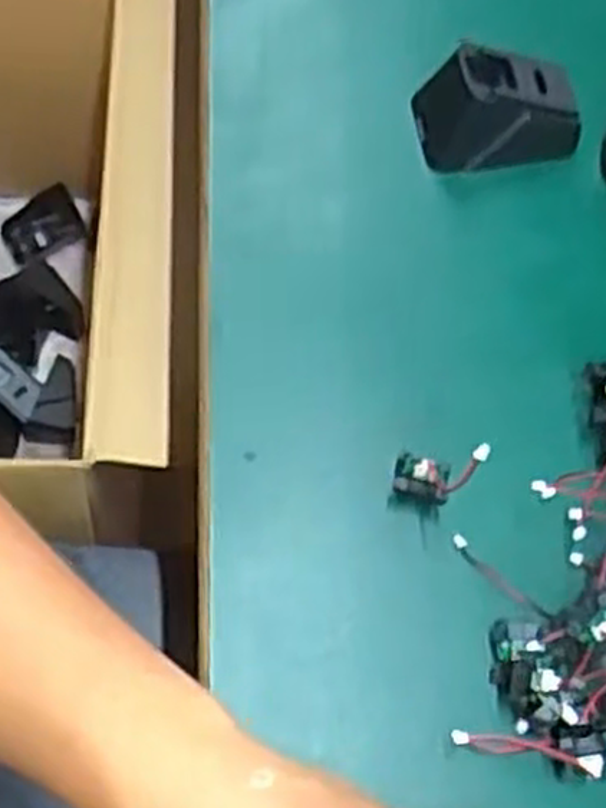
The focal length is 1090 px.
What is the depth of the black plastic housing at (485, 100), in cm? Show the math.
Opposite edges: (410, 108), (578, 109)
Physical size ~ 7.1 cm
Size in the image = sqrt((578 - 410)**2 + (109 - 108)**2) = 168 px
Depth = focal length * physical size / size in the image = 1090 * 7.1 / 168 = 46.1 cm
